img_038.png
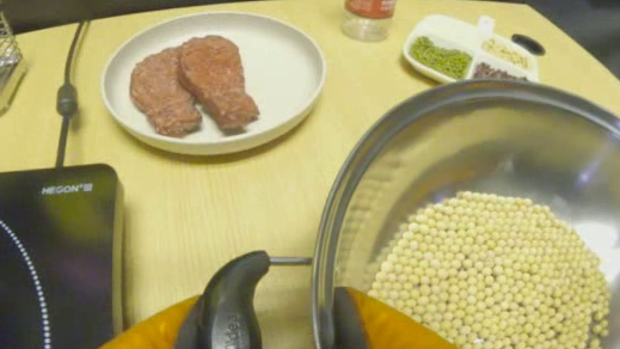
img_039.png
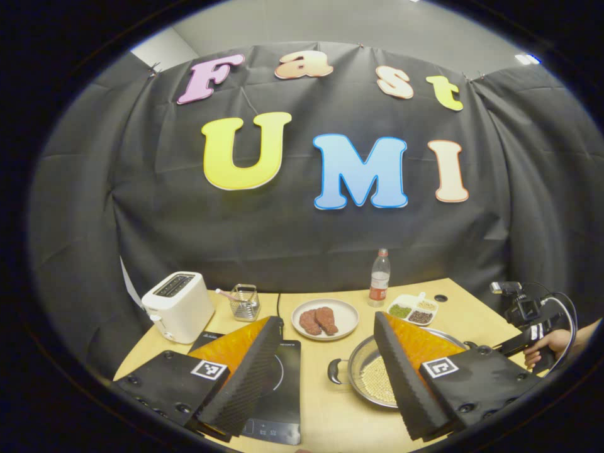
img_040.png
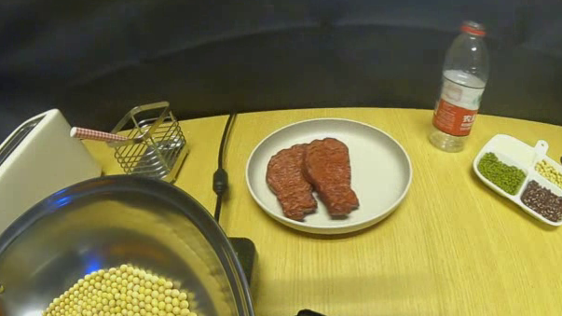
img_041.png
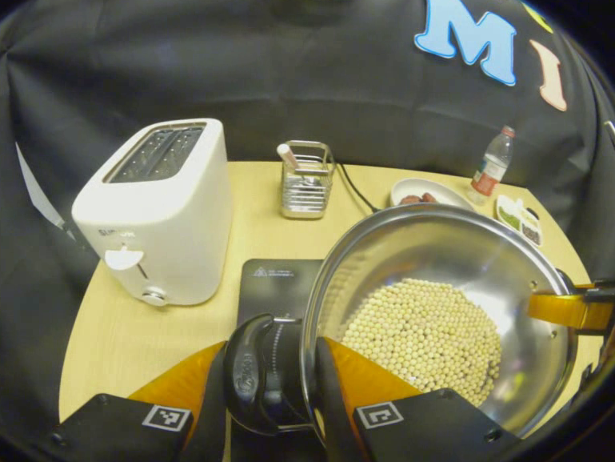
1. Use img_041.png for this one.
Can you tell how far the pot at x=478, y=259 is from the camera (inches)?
about 9.7 in
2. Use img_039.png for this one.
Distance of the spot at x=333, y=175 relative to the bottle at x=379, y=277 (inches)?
about 17.2 in
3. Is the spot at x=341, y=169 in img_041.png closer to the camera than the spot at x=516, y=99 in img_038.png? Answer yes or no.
no
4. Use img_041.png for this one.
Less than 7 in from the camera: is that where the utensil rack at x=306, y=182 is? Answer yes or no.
no
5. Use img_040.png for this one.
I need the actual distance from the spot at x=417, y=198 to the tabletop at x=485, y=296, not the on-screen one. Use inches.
about 6.4 in
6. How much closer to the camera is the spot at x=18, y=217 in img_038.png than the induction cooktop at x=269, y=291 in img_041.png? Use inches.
3.5 in
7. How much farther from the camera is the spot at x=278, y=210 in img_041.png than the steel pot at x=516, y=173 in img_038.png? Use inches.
7.8 in
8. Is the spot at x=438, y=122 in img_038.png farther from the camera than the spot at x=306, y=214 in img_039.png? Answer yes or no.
no
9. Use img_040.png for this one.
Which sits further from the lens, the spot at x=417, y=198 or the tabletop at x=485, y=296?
the spot at x=417, y=198
